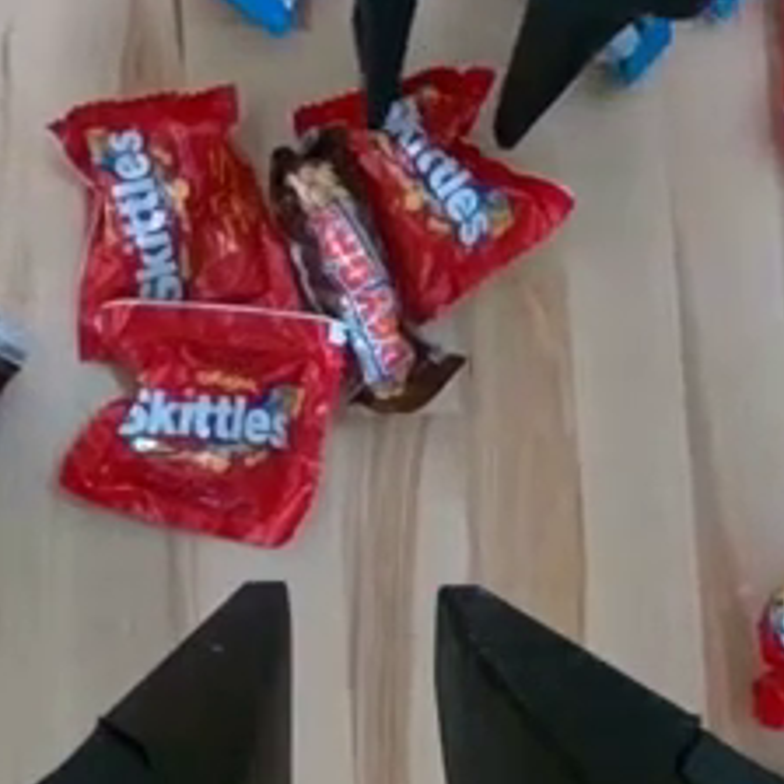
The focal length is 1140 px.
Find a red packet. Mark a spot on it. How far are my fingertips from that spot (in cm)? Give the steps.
Where the fingertips would meet: at (370, 633), depth ≈ 11.0 cm
Red packet: at (180, 246), depth ≈ 34.5 cm
Ahead = object depth - fingertip depth = 34.5 - 11.0 = 23.5 cm
Right of the fingertips ≈ -3.6 cm
Down from the fingertips ≈ -7.6 cm
Straight-line distance = √(ahead² + right² + down²) = √(23.5² + (-3.6)² + (-7.6)²) = 25.0 cm
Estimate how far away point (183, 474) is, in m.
0.341
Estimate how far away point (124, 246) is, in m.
0.338
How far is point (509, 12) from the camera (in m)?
0.393
